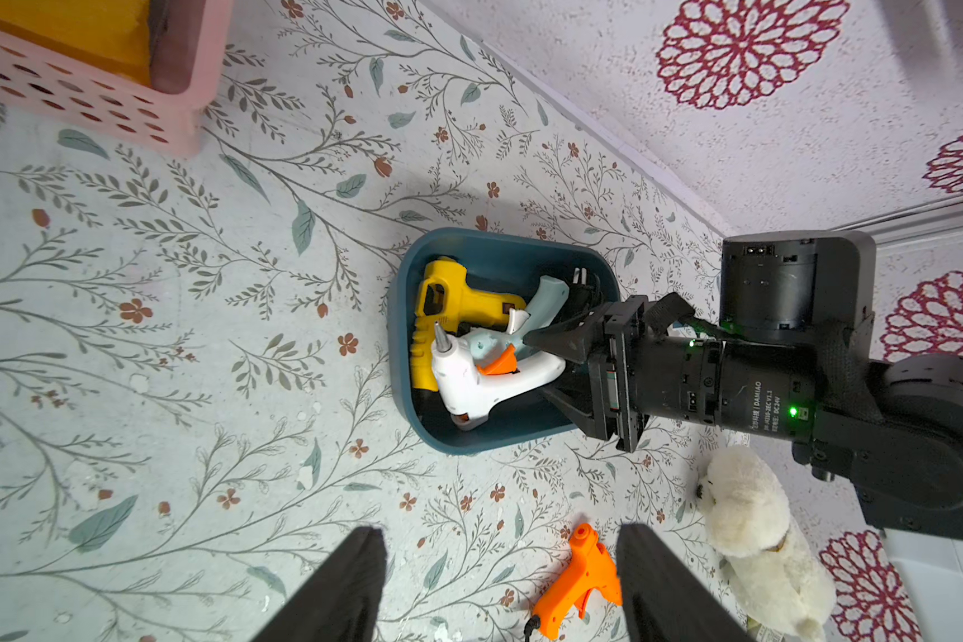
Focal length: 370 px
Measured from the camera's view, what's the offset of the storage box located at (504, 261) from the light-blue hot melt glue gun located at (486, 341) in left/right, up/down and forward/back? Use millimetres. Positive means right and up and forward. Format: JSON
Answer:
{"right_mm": 14, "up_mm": 68, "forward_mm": 44}
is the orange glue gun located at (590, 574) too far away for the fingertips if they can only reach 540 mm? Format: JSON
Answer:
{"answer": false}
